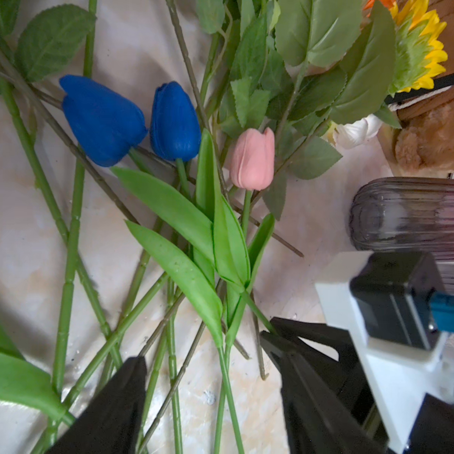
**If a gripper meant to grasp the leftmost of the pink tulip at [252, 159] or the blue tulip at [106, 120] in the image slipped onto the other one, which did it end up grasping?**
the pink tulip

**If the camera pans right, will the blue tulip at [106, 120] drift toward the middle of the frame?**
no

